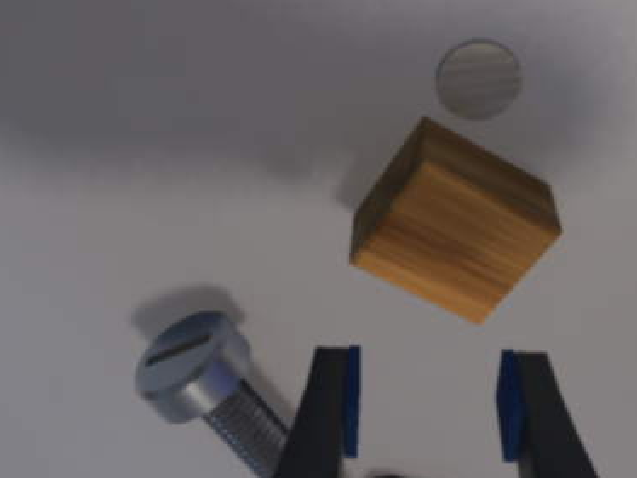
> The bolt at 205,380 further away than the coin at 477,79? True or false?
true
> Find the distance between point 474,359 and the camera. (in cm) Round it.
23 cm, roughly.
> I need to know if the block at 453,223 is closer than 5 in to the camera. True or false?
false
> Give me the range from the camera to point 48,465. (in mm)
It's 275 mm away.
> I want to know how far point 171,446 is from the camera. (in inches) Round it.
Roughly 10 in.
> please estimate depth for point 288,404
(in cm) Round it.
25 cm.
